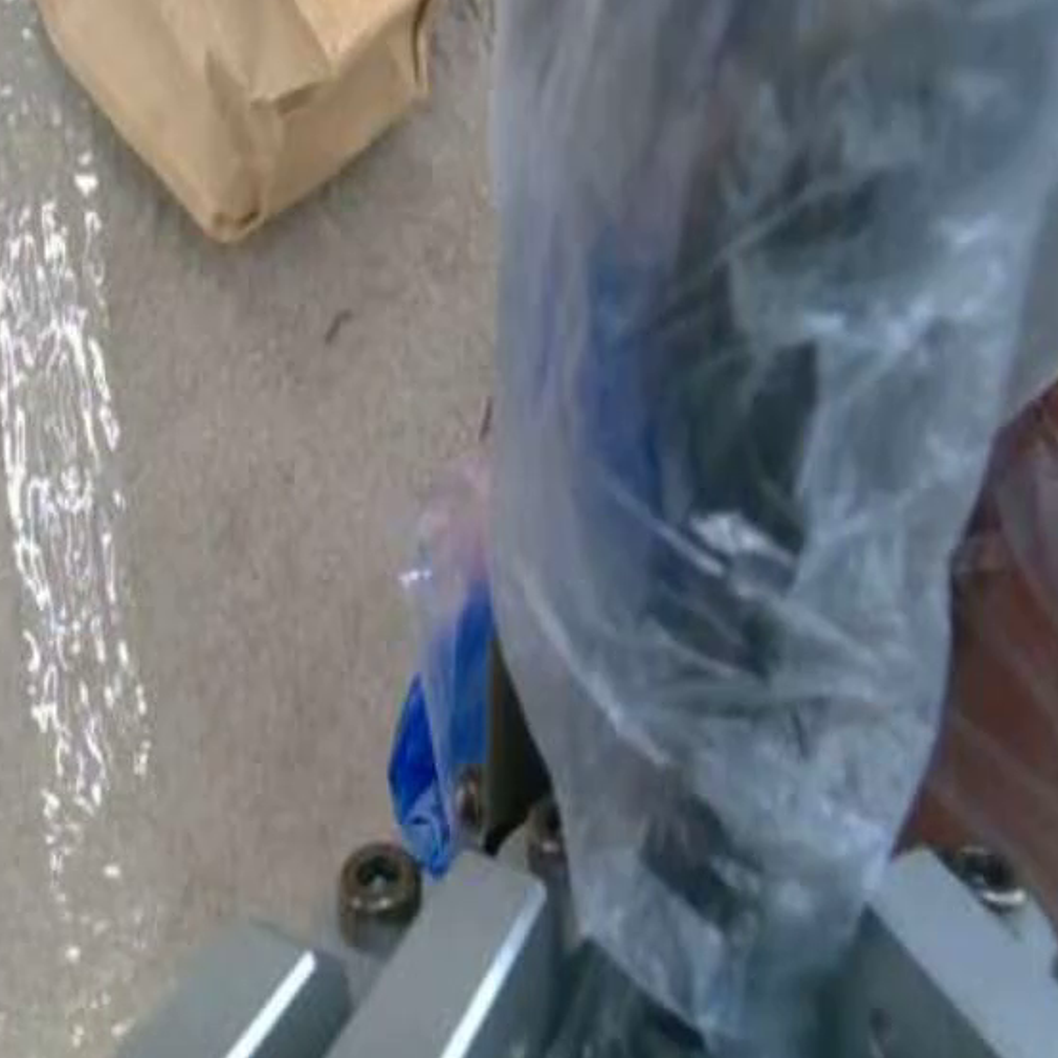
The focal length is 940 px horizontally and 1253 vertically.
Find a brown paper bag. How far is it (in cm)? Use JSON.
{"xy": [238, 43], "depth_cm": 30.6}
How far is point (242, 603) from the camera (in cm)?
37.6
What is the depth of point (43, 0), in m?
0.338
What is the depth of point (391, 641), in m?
0.393
